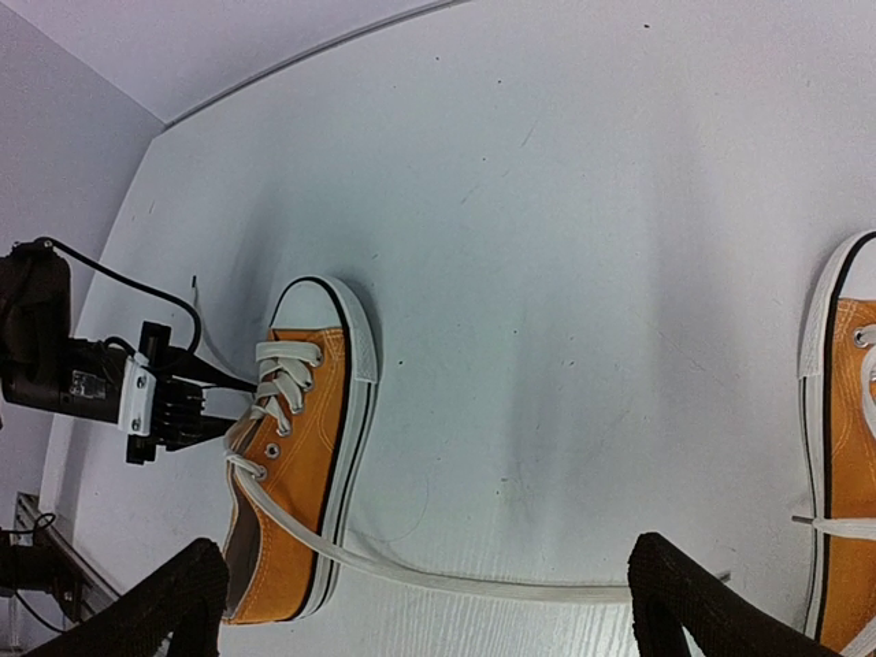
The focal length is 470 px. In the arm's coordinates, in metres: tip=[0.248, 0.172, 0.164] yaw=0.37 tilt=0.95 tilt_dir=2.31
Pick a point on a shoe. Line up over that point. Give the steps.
Shoe: at (299, 438)
Going straight down, the gripper lands at: (573, 531)
Gap right in the picture ≈ -0.158 m
Gap up in the picture ≈ 0.060 m
Picture right, in the arm's axes = (cos(yaw), sin(yaw)) = (cos(0.37), sin(0.37)) = (0.932, 0.362)
Picture up, in the arm's axes = (-sin(yaw), cos(yaw)) = (-0.362, 0.932)
Move = gap right × picture right + gap up × picture up = -0.158 × (0.932, 0.362) + 0.060 × (-0.362, 0.932) = (-0.169, -0.001) m
Goal = tip + move = (0.248, 0.172) + (-0.169, -0.001) = (0.079, 0.171) m
Distance to move = √((-0.169)² + (-0.001)²) = 0.169 m
Lined up already (within 0.02 m)? 0.169 ≥ 0.02, so no
